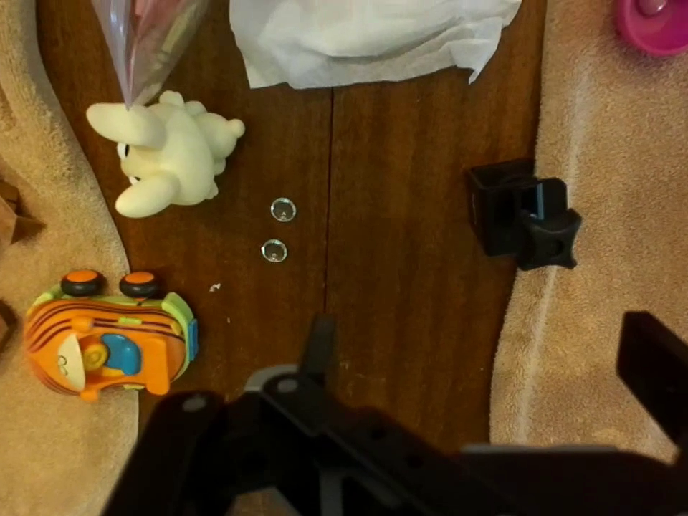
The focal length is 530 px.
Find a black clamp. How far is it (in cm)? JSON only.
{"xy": [522, 215], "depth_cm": 33.2}
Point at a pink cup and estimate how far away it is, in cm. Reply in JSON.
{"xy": [666, 36], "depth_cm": 34.0}
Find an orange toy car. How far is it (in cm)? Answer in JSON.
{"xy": [106, 345], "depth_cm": 38.9}
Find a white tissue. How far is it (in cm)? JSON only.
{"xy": [365, 43], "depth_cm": 34.8}
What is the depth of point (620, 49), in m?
0.360
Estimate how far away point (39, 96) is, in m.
0.349
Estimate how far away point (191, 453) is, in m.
0.093
